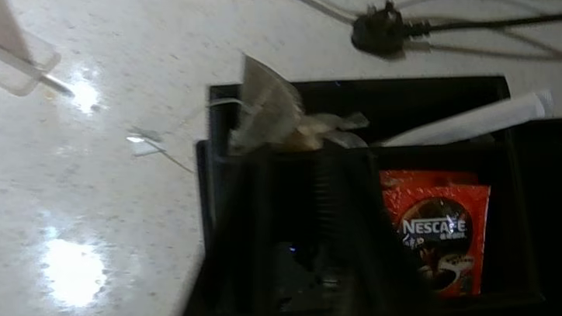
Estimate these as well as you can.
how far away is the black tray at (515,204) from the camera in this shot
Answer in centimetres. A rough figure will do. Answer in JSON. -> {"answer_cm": 26}
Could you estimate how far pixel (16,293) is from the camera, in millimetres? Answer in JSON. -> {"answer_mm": 277}
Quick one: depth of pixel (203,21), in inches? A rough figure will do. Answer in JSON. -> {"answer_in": 15}
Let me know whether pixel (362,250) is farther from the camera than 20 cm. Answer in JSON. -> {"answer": false}
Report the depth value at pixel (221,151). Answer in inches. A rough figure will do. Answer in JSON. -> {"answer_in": 10}
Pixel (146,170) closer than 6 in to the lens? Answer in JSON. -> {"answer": false}
